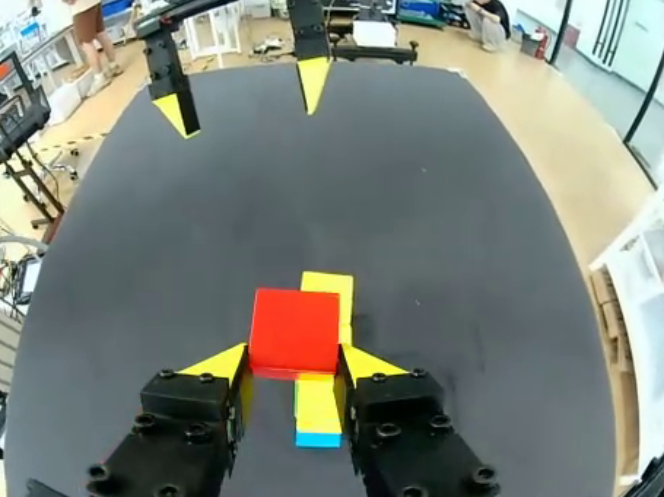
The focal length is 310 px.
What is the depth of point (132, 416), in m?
0.206
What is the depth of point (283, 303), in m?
0.108
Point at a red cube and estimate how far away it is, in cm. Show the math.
Pixel: (296, 322)
Opposite edges: (252, 332), (338, 336)
Span in the image = √((338 - 252)² + (336 - 332)²) = 86 px
Actual span ≈ 3.0 cm
Distance from the camera = focal length · actual span / span in the image = 310 · 3.0 / 86 = 10.8 cm
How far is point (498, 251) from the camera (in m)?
0.287
